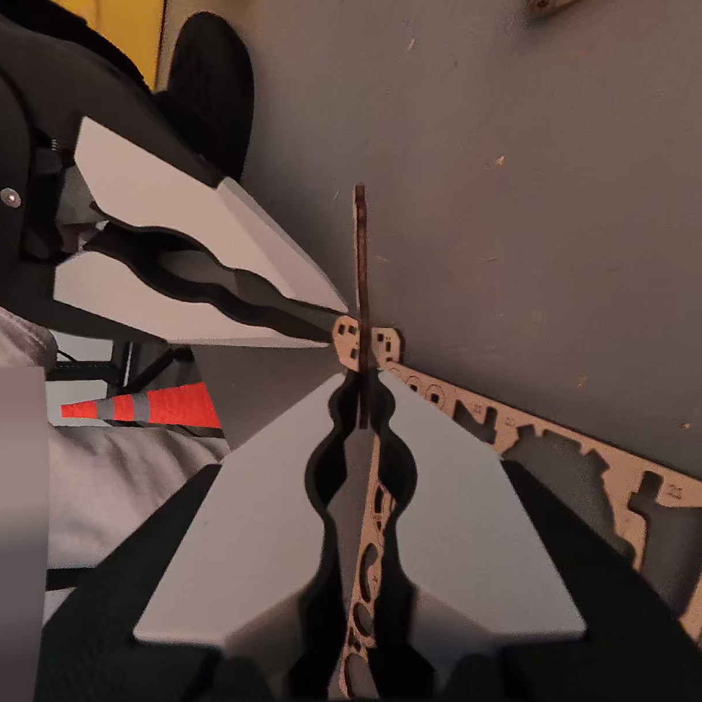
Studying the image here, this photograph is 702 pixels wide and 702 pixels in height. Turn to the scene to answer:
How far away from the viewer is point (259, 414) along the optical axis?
0.309 meters

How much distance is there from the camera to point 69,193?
177 millimetres

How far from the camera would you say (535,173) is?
15.0 centimetres

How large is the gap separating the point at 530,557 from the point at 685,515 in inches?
2.64

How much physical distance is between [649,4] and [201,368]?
35.6 cm

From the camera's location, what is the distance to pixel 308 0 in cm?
25.8

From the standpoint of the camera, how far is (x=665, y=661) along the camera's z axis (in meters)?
0.055

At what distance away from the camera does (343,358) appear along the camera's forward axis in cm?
19.5

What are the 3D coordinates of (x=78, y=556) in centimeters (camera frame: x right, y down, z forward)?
(-17.9, 13.7, 29.7)

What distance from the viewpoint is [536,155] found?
0.491 ft

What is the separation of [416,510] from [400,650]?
0.487 feet

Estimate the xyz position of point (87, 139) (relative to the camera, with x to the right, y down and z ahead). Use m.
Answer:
(-0.079, -0.061, 0.153)

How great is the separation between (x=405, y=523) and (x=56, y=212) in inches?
6.61

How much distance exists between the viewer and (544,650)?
0.057 metres

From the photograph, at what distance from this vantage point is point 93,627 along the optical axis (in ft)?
0.202

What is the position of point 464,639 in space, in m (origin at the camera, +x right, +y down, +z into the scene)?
(0.016, 0.041, 0.060)

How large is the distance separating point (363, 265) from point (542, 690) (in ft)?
0.393

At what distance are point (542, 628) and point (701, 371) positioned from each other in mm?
84
